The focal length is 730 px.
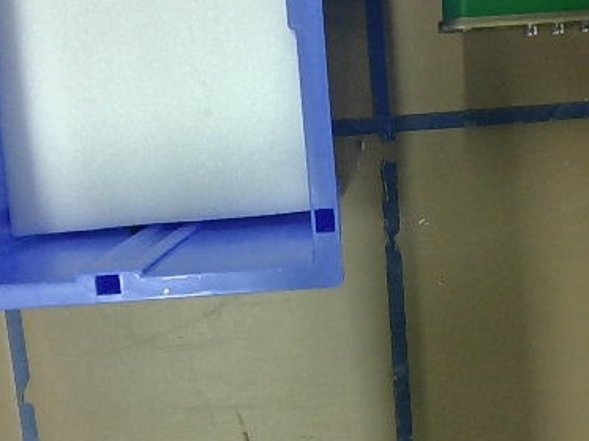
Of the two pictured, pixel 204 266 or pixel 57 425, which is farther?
pixel 57 425

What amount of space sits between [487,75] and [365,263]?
5.36 inches

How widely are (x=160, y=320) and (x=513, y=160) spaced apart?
0.797 feet

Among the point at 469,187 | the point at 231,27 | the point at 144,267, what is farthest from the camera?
the point at 469,187

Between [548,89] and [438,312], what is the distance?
0.153m

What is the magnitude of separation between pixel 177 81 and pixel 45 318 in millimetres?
179

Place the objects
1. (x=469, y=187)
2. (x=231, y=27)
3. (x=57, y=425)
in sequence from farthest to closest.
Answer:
(x=57, y=425) > (x=469, y=187) > (x=231, y=27)

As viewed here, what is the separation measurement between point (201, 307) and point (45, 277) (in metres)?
0.142

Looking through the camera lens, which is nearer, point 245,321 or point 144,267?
point 144,267

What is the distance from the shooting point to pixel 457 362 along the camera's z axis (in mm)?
460

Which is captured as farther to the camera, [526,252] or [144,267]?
[526,252]

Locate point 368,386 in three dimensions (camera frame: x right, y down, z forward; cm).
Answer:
(4.8, 10.7, 46.7)

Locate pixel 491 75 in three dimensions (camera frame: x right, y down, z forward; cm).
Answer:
(11.8, -8.7, 43.3)

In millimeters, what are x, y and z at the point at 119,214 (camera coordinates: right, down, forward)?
(-99, -3, 425)

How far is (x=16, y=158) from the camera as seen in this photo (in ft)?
1.392

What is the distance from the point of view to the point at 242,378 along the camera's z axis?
0.472m

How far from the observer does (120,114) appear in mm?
418

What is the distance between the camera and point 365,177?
0.448 meters

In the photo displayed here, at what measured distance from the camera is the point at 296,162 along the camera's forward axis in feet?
1.359

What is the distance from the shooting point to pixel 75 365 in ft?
1.574

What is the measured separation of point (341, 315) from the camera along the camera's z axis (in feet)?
1.513

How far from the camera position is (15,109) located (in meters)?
0.421

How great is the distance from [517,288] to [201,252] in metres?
0.206
